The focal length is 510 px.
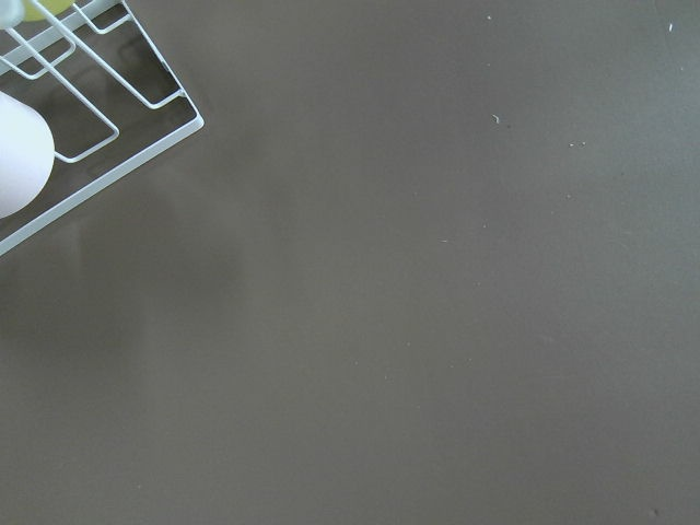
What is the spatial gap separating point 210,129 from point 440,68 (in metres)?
0.19

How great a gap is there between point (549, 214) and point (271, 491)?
11.15 inches

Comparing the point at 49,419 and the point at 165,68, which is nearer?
the point at 49,419

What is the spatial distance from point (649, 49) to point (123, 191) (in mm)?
428

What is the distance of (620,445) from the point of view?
35.6 cm

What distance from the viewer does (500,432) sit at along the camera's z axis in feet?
1.17

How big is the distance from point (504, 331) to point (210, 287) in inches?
8.53

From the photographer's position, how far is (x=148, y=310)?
37.0 centimetres

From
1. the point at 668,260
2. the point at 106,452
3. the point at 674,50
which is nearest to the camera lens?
the point at 106,452

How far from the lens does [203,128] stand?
393 mm

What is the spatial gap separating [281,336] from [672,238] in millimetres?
300

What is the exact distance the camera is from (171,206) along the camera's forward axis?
1.255 ft

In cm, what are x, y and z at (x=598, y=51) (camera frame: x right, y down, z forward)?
(19.8, -17.1, 40.6)

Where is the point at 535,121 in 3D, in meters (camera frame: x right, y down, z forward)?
(0.144, -0.112, 0.396)

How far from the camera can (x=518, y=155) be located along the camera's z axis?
0.39 meters

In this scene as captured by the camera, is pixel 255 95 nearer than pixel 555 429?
No

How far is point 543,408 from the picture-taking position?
36.0cm

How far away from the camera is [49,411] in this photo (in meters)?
0.36

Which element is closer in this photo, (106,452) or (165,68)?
(106,452)

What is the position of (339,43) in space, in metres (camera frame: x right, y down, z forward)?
(-0.009, -0.177, 0.405)

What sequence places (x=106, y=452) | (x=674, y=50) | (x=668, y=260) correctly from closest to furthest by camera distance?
1. (x=106, y=452)
2. (x=668, y=260)
3. (x=674, y=50)

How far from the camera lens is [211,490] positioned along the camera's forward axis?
1.148ft

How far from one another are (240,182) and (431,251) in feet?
0.50
